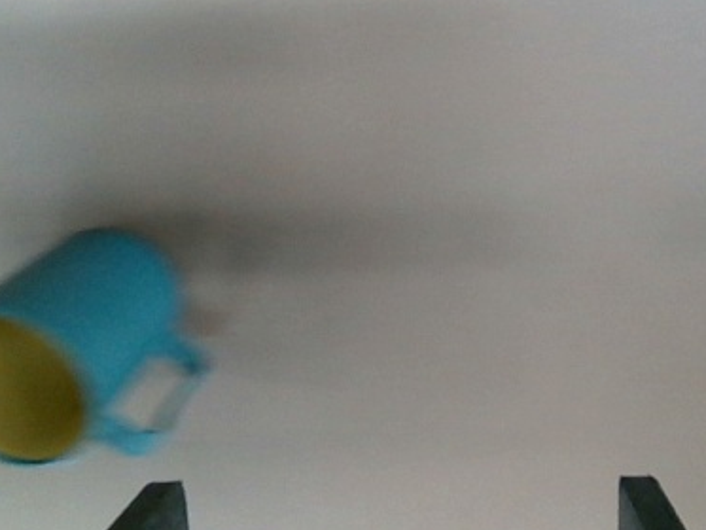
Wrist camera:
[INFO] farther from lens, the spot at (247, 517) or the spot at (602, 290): the spot at (247, 517)
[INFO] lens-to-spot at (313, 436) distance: 0.429 m
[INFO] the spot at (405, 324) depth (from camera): 0.390 m
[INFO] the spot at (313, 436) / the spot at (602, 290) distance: 0.184 m
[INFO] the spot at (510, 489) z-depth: 0.420 m
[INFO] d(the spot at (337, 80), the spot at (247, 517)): 0.271 m
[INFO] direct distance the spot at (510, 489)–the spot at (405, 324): 0.119 m
